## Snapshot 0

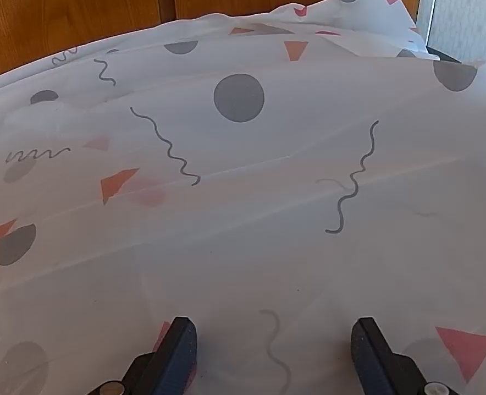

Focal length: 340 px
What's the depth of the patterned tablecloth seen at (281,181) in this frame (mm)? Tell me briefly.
177 mm or so.
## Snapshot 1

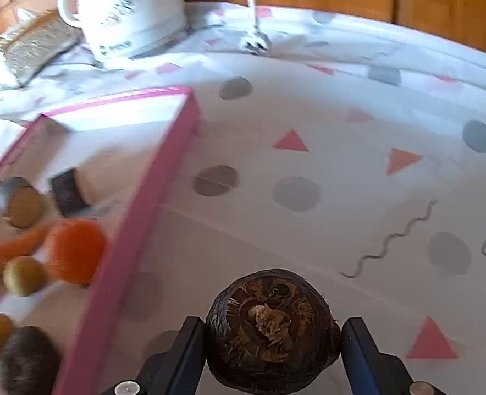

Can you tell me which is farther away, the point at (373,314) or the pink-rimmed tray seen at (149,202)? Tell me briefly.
the pink-rimmed tray seen at (149,202)
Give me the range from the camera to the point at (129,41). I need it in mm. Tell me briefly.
The point at (129,41) sits about 403 mm away.
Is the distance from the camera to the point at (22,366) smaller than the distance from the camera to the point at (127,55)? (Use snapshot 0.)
Yes
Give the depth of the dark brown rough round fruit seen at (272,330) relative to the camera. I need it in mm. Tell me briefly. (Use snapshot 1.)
It's roughly 100 mm from the lens.
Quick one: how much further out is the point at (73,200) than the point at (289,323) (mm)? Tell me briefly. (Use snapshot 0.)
Looks like 62 mm.
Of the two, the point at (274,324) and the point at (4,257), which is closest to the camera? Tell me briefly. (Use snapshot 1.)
The point at (274,324), it seems.
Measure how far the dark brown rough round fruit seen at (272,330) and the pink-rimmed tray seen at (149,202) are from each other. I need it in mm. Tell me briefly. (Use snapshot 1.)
roughly 128 mm
